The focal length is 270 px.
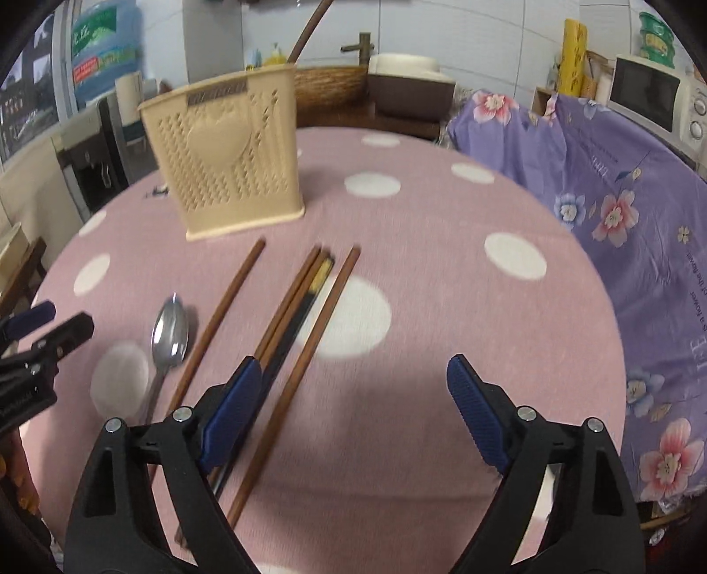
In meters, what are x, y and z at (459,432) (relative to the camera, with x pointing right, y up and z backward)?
(0.059, -0.082, -0.127)

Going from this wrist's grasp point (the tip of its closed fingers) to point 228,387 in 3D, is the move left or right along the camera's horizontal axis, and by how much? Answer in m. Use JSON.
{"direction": "left", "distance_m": 0.045}

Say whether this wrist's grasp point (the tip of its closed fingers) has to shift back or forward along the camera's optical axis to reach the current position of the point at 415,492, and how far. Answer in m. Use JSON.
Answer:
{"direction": "back", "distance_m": 0.024}

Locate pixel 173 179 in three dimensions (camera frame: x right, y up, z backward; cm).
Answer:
(-16.5, 9.6, -19.4)

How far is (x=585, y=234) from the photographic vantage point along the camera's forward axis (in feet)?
1.691

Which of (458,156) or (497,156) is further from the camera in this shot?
(497,156)

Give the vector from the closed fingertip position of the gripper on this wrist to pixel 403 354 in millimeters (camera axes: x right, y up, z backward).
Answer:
(29, -7, -34)

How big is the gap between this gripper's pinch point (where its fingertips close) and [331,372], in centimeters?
3.4

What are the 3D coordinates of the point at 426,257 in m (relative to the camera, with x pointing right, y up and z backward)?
(0.062, 0.023, -0.227)

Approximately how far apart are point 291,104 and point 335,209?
122 millimetres

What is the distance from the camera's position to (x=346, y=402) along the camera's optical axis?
0.465ft

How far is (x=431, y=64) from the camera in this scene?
1.570 feet

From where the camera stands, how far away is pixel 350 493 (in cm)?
10.6

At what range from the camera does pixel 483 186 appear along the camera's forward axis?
33.5 cm

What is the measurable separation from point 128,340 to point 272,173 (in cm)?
19.3

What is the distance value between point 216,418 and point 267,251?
0.182 meters

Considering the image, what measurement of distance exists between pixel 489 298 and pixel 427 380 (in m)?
0.090

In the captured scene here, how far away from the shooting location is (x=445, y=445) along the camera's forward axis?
0.123 metres

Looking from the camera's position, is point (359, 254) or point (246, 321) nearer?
point (246, 321)

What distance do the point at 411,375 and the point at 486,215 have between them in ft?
0.716

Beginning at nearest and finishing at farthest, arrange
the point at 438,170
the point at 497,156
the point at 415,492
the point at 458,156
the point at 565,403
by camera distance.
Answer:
the point at 415,492 < the point at 565,403 < the point at 438,170 < the point at 458,156 < the point at 497,156

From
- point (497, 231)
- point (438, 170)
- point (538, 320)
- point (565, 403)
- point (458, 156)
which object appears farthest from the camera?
point (458, 156)

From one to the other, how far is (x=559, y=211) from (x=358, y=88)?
702 millimetres

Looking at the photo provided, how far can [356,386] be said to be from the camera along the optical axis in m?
0.149

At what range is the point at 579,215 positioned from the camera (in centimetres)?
55.8

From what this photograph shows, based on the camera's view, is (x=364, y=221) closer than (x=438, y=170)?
Yes

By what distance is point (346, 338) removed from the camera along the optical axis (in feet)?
0.563
